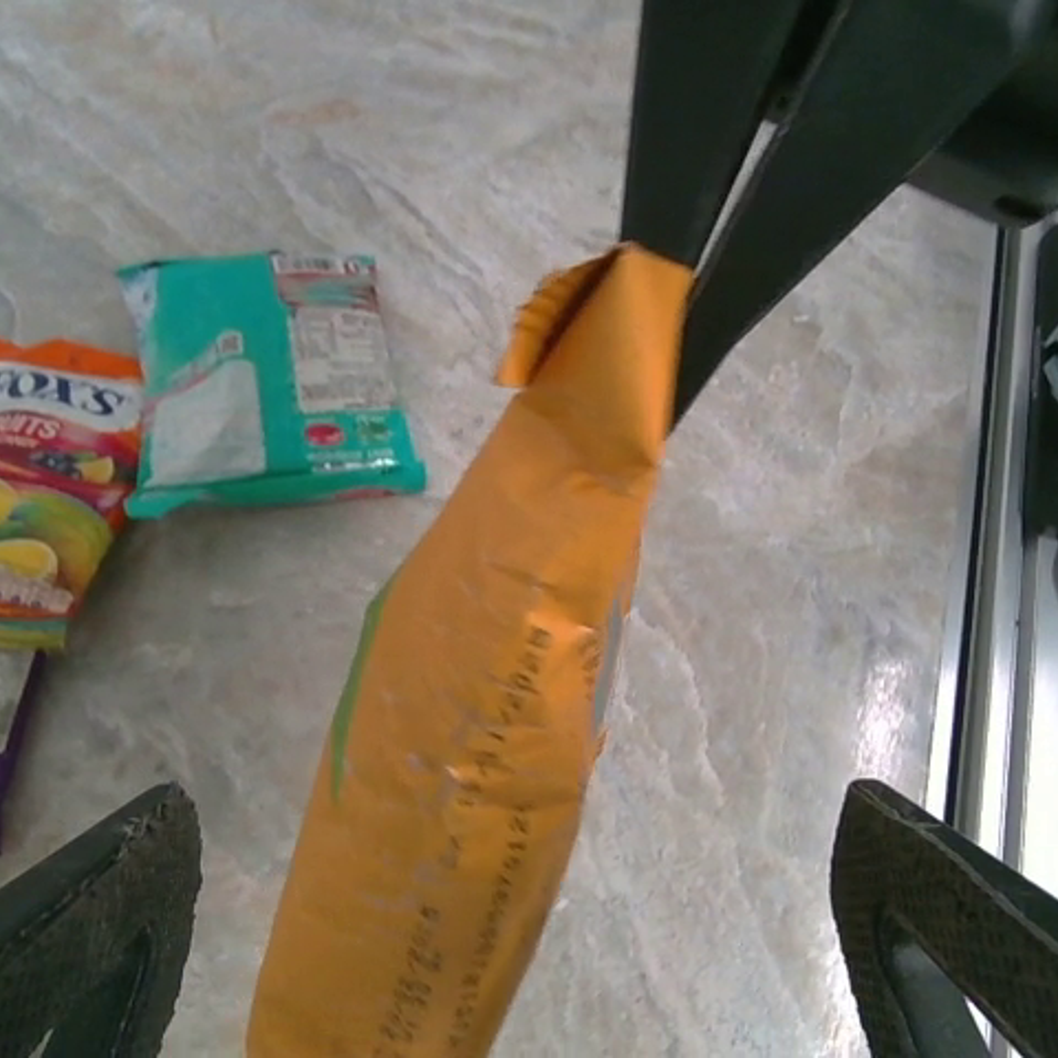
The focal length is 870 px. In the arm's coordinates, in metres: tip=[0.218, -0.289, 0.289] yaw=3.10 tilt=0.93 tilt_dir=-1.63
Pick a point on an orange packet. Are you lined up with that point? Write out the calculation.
Orange packet: at (441, 821)
Spot straight below the gripper: (514, 838)
Gap right in the image: about -0.009 m
Gap up in the image: about 0.002 m
Image right, in the arm's axes = (cos(yaw), sin(yaw)) = (cos(3.10), sin(3.10)) = (-0.999, 0.042)
Image up, in the arm's axes = (-sin(yaw), cos(yaw)) = (-0.042, -0.999)
Move = gap right * image right + gap up * image up = -0.009 * (-0.999, 0.042) + 0.002 * (-0.042, -0.999) = (0.009, -0.002) m
Goal = tip + move = (0.218, -0.289) + (0.009, -0.002) = (0.227, -0.291) m
Length of the move = sqrt(0.009^2 + (-0.002)^2) = 0.009 m
Lined up (within 0.02 m)? 0.009 < 0.02, so yes
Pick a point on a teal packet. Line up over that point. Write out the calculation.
Teal packet: at (265, 351)
Spot straight below the gripper: (514, 838)
Gap right in the image: about -0.112 m
Gap up in the image: about 0.249 m
Image right, in the arm's axes = (cos(yaw), sin(yaw)) = (cos(3.10), sin(3.10)) = (-0.999, 0.042)
Image up, in the arm's axes = (-sin(yaw), cos(yaw)) = (-0.042, -0.999)
Move = gap right * image right + gap up * image up = -0.112 * (-0.999, 0.042) + 0.249 * (-0.042, -0.999) = (0.101, -0.253) m
Goal = tip + move = (0.218, -0.289) + (0.101, -0.253) = (0.319, -0.542) m
Length of the move = sqrt(0.101^2 + (-0.253)^2) = 0.272 m
Lined up before the move (within 0.02 m)? 0.272 >= 0.02, so no
